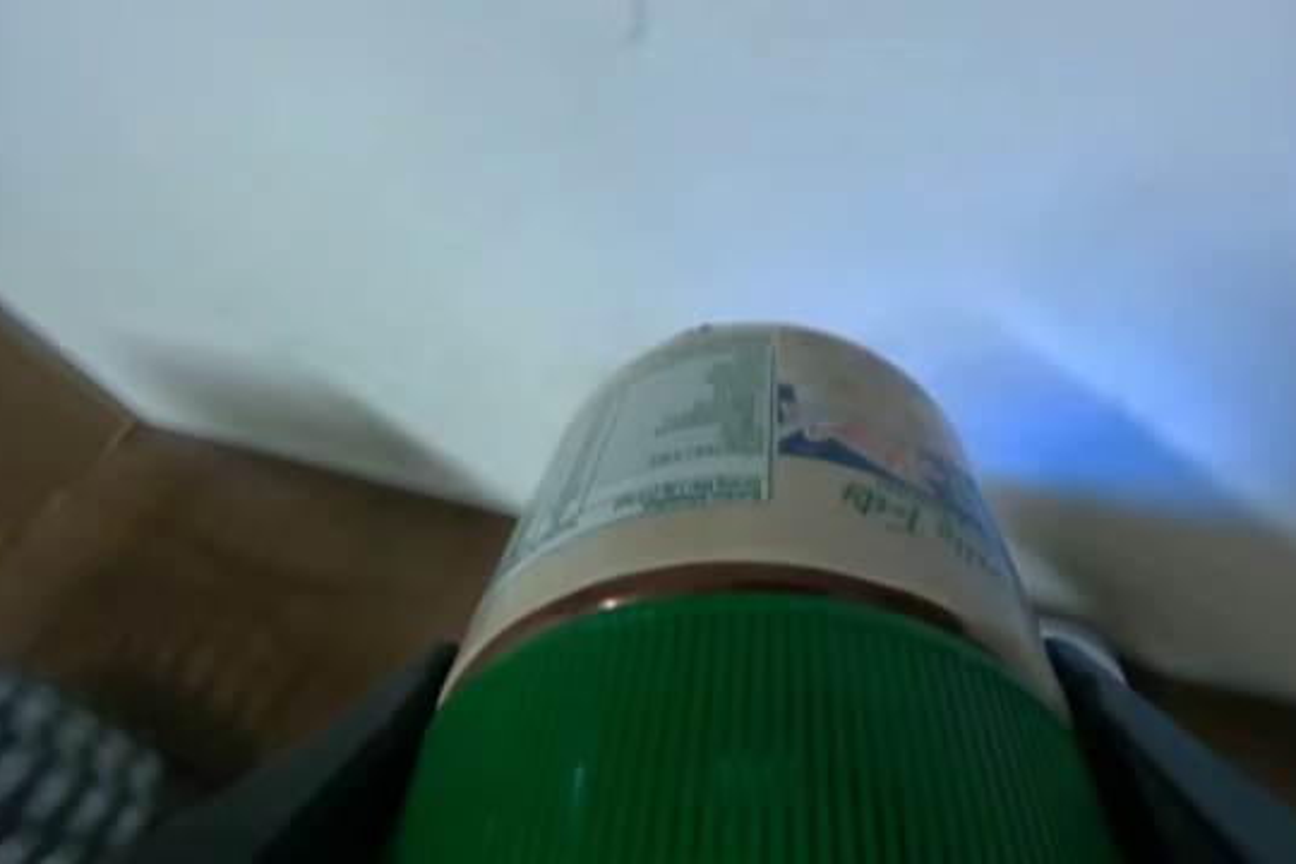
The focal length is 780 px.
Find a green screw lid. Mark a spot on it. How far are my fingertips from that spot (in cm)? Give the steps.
Where the fingertips would meet: at (742, 715), depth: about 9.5 cm
Green screw lid: at (721, 728), depth: about 5.7 cm
Forward = object depth - fingertip depth = 5.7 - 9.5 = -3.8 cm
Right of the fingertips: about -0.1 cm
Down from the fingertips: about -1.3 cm
Straight-line distance = sqrt(forward^2 + right^2 + down^2) = sqrt((-3.8)^2 + (-0.1)^2 + (-1.3)^2) = 4.0 cm
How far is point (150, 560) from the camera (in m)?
0.596
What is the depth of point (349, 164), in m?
0.299
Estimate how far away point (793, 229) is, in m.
0.236
